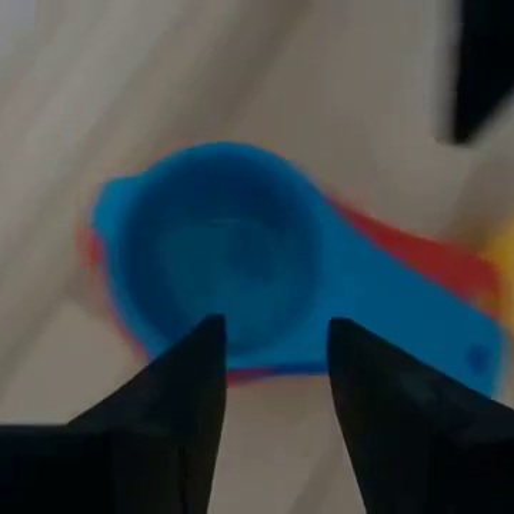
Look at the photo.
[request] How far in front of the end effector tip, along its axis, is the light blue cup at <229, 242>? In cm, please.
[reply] 6 cm.
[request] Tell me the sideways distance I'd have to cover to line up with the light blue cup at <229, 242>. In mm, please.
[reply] Left 15 mm.
